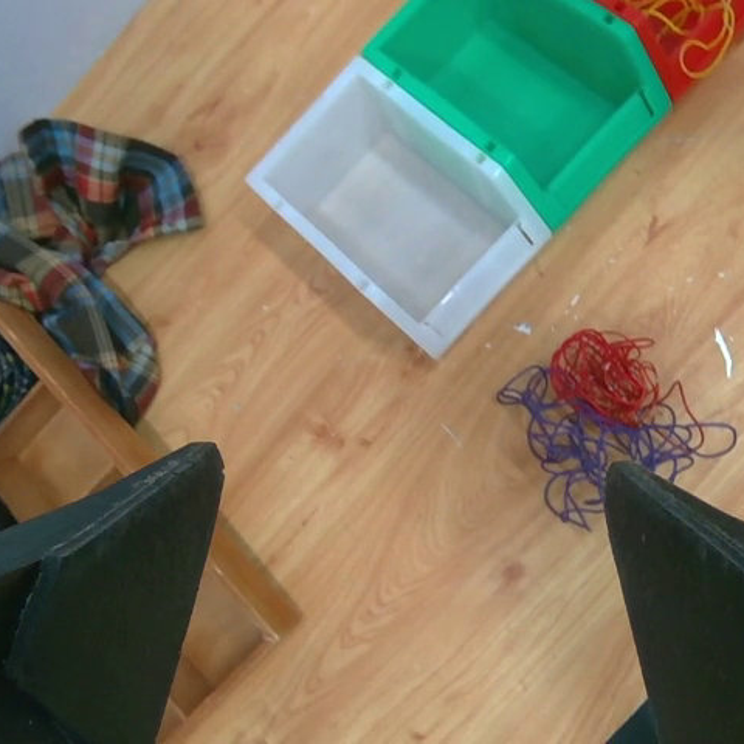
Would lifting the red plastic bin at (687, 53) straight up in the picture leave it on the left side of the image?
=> no
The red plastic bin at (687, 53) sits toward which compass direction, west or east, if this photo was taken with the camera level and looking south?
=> west
